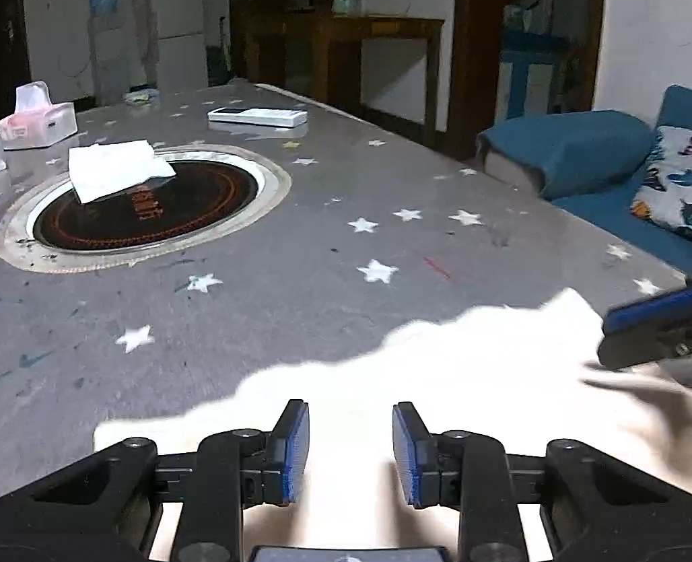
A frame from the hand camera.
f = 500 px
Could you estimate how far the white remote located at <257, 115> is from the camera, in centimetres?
69.7 cm

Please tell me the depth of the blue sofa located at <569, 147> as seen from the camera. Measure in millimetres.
1195 mm

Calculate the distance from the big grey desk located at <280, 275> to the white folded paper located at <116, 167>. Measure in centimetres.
33.6 cm

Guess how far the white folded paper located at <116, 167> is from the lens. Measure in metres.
0.547 m

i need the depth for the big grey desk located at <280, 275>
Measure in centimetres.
34.4 cm

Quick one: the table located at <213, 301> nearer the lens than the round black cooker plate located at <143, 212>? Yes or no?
yes

